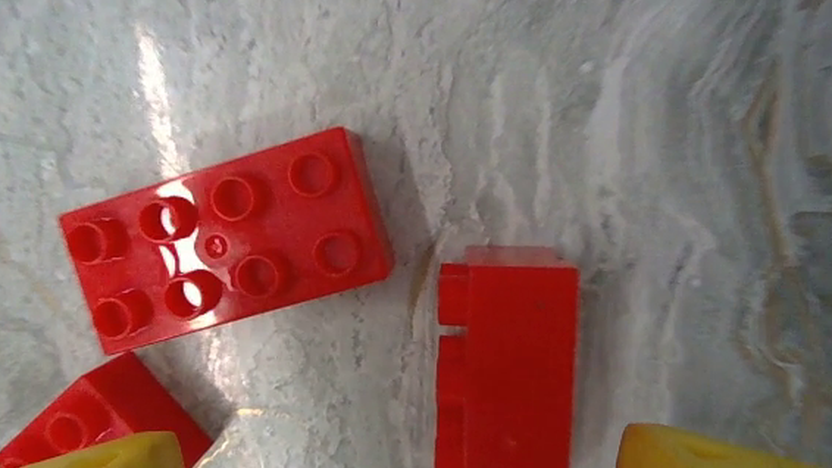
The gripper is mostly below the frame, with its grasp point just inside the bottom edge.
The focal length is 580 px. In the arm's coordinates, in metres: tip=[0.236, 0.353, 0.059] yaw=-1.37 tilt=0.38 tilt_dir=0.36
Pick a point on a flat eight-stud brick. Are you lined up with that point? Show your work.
Flat eight-stud brick: at (224, 247)
Going straight down, the gripper lands at: (411, 378)
Gap right in the image ≈ -0.037 m
Gap up in the image ≈ 0.033 m
Image right, in the arm's axes = (cos(yaw), sin(yaw)) = (cos(-1.37), sin(-1.37)) = (0.199, -0.980)
Image up, in the arm's axes = (-sin(yaw), cos(yaw)) = (0.980, 0.199)
Move = gap right × image right + gap up × image up = -0.037 × (0.199, -0.980) + 0.033 × (0.980, 0.199) = (0.025, 0.043) m
Goal = tip + move = (0.236, 0.353) + (0.025, 0.043) = (0.261, 0.396) m
Length of the move = √(0.025² + 0.043²) = 0.050 m
Lined up (within 0.02 m)? 0.050 ≥ 0.02, so no
